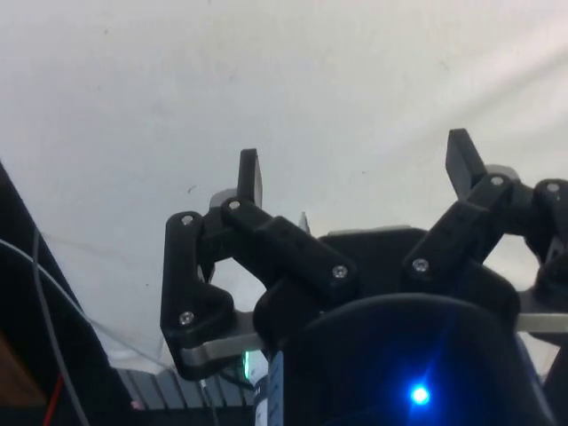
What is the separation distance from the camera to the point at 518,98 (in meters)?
0.61

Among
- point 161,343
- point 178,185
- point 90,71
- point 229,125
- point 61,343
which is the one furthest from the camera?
point 61,343

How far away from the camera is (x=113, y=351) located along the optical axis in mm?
979

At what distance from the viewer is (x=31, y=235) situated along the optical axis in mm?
817

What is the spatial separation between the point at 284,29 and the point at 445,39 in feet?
0.55

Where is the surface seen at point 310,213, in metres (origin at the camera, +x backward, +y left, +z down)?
(-0.741, -0.034, -0.013)

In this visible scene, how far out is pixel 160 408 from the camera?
111.6 cm

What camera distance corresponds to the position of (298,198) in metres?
0.72

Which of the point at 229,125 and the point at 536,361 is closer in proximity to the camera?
the point at 229,125

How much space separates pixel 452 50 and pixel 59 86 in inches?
17.13

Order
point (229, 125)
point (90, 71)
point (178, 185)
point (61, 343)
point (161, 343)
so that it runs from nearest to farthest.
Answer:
point (90, 71)
point (229, 125)
point (178, 185)
point (161, 343)
point (61, 343)

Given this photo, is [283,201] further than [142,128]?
Yes

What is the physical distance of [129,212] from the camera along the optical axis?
0.75 metres

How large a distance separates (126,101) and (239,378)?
59.6cm

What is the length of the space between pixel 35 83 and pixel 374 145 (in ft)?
1.31

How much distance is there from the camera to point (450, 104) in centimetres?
62.1

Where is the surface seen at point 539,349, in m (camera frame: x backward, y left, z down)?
(-0.953, -0.443, 0.221)

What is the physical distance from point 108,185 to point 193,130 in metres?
0.15

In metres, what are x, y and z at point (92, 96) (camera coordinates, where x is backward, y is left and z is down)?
(-0.623, 0.221, -0.145)

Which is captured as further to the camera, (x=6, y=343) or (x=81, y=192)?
(x=6, y=343)

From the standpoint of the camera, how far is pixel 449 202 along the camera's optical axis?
72.2 centimetres

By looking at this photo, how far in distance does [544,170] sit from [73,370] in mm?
929

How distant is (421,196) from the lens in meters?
0.72
